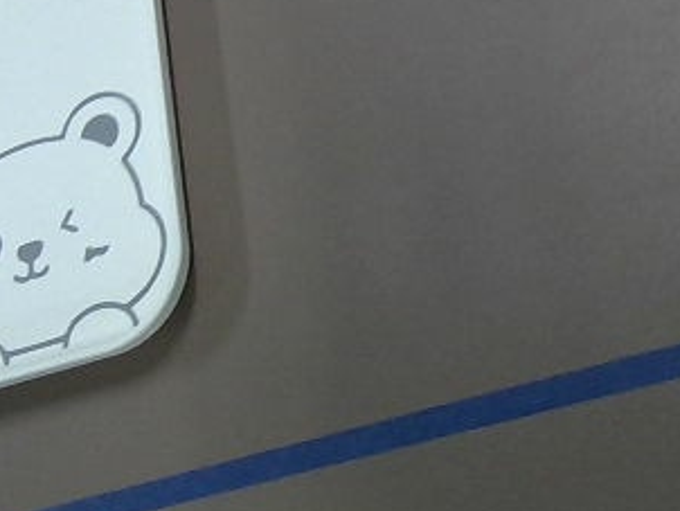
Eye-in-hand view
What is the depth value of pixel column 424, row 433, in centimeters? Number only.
33.0

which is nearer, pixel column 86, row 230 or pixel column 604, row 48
pixel column 604, row 48

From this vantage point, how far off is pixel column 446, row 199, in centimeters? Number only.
35.0

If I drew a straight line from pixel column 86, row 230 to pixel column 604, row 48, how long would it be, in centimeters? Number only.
20.2

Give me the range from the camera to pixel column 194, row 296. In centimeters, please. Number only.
37.7

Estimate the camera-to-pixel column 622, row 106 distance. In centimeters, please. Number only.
33.5

